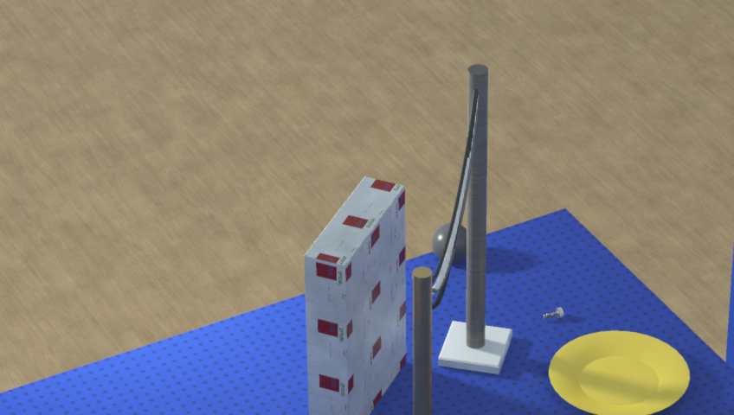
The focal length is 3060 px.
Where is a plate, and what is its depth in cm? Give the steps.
Position in the image: (619, 373)
Endpoints: (549, 373), (689, 373)
Size in pixels = 689 - 549 = 140 px
Physical size: about 18.5 cm
Depth = focal length * physical size / size in pixels = 3060 * 18.5 / 140 = 404.4 cm
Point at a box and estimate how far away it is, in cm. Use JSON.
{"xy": [357, 302], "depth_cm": 385.0}
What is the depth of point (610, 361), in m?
4.072
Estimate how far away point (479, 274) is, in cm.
401.2
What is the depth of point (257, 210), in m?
5.979
